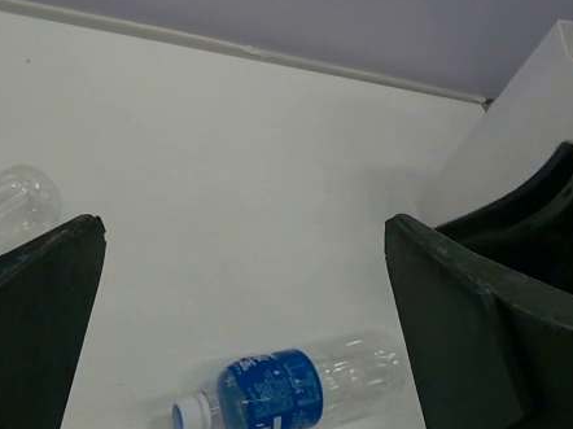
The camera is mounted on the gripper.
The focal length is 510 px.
The lateral correction needed for the white cap at (192, 411) is to the left.
Measured at the fingertips, my distance to the blue-labelled bottle at (267, 398) is 29 centimetres.
In this image, the depth of the white cap at (192, 411) is roughly 38 centimetres.
